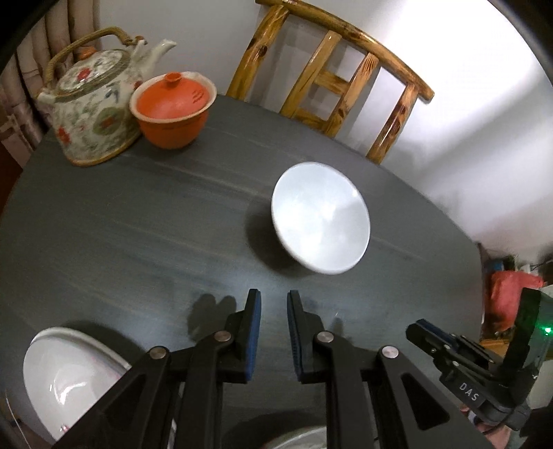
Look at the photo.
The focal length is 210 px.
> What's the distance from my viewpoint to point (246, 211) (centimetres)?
22.7cm
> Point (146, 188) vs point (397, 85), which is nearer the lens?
point (146, 188)
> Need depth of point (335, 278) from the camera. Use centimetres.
24.3cm
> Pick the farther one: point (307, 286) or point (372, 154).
point (372, 154)
